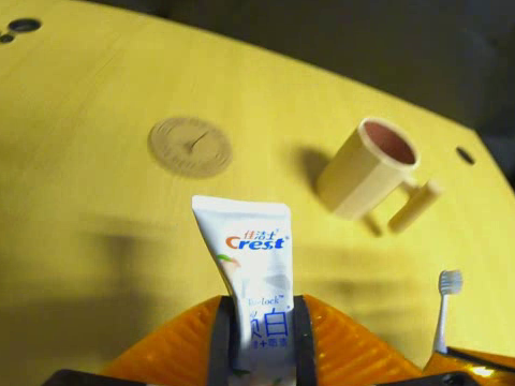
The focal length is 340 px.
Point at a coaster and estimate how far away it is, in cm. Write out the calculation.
Location: (191, 147)
Endpoints: (149, 147), (232, 147)
Apparent size = 232 − 149 = 83 px
Physical size ≈ 9.4 cm
Depth = focal length × physical size ÷ apparent size = 340 × 9.4 ÷ 83 = 38.5 cm
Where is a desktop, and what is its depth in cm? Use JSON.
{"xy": [9, 208], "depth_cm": 22.4}
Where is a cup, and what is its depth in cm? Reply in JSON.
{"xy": [371, 168], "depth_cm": 32.6}
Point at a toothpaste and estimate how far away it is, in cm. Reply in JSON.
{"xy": [259, 300], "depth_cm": 12.3}
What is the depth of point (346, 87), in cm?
65.3
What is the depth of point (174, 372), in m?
0.079
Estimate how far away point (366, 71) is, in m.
0.627
